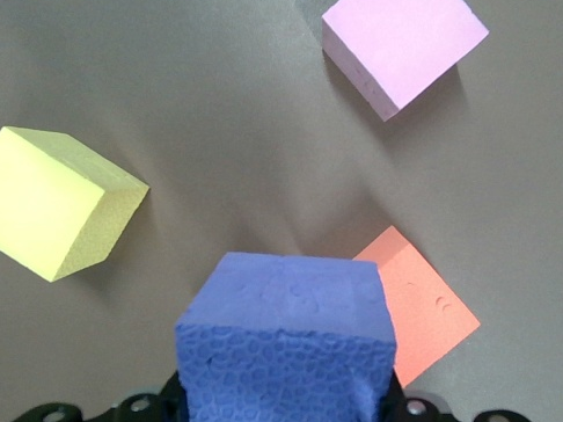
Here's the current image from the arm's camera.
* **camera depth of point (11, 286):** 319mm.
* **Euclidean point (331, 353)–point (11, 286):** 284mm.
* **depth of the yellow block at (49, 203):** 246mm.
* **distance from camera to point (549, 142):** 275mm.
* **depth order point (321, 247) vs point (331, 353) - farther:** Point (321, 247).
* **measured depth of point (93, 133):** 303mm.
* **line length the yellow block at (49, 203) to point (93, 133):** 73mm.
